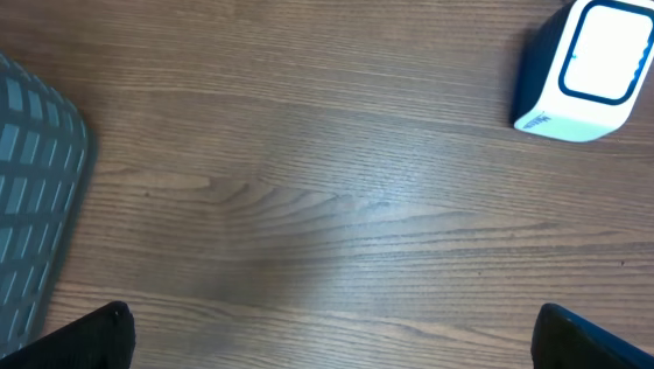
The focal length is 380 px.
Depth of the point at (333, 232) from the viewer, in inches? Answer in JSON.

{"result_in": 15.6}

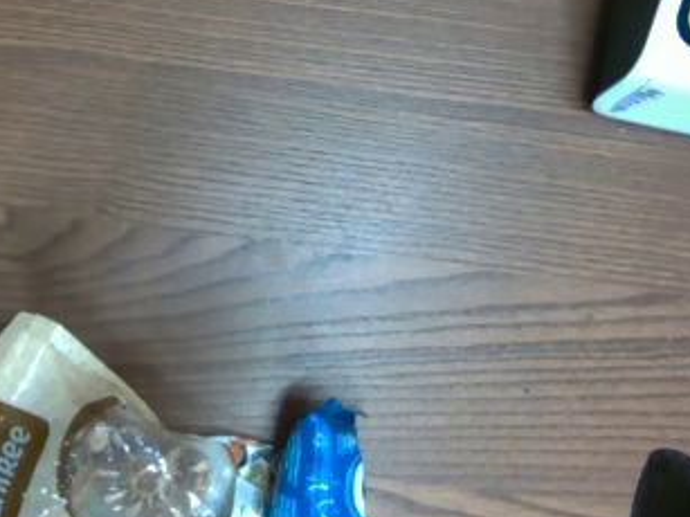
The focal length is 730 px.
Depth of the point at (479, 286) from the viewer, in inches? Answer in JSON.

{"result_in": 16.6}

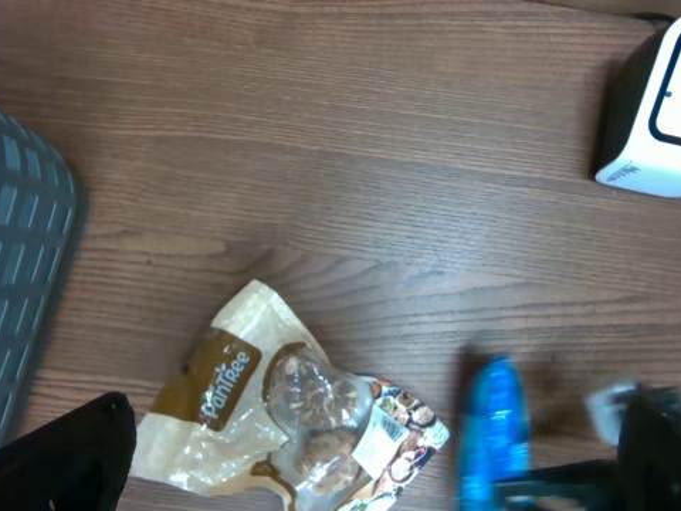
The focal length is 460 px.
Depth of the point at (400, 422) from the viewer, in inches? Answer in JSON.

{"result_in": 14.5}

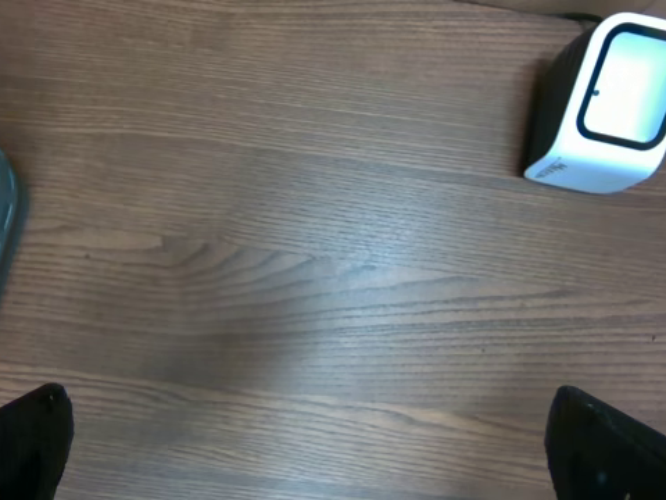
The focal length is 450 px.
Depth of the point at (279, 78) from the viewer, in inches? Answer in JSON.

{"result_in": 16.0}

